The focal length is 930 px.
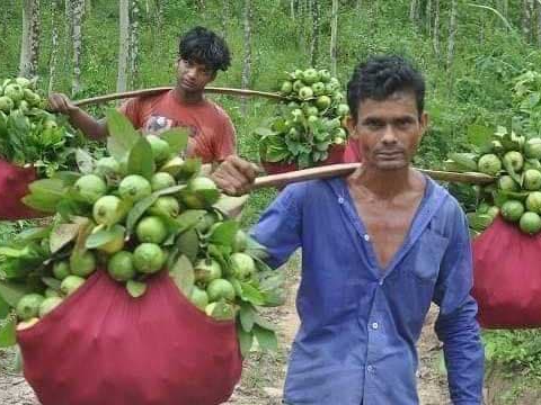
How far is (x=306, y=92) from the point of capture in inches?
259

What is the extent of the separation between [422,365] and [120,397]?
12.8 feet

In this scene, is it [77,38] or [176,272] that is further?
[77,38]

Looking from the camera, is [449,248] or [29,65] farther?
[29,65]

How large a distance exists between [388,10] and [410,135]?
21.5 meters

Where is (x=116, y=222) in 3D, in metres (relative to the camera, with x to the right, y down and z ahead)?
(-0.31, 0.04, 1.88)

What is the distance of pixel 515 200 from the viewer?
2.93 metres

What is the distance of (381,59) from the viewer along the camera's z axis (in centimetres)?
226

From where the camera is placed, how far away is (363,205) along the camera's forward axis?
2.31 meters

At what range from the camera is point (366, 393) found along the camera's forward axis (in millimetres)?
2188

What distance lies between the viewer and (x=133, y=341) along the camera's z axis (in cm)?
180

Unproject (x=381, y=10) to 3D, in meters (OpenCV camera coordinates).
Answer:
(2.69, -4.65, 22.54)

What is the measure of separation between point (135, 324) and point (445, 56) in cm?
1828

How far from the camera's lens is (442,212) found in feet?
7.67

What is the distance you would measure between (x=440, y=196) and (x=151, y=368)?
93 cm

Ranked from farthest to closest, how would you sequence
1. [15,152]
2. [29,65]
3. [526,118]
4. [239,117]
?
1. [239,117]
2. [29,65]
3. [526,118]
4. [15,152]

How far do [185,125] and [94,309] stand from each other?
271cm

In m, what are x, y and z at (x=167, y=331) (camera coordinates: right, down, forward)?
(-0.20, 0.25, 1.81)

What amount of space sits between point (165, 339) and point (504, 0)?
1798 cm

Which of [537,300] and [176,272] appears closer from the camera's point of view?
[176,272]

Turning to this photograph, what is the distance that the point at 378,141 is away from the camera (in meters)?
2.21

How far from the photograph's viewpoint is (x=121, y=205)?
1.88 metres

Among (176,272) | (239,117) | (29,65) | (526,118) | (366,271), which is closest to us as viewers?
(176,272)
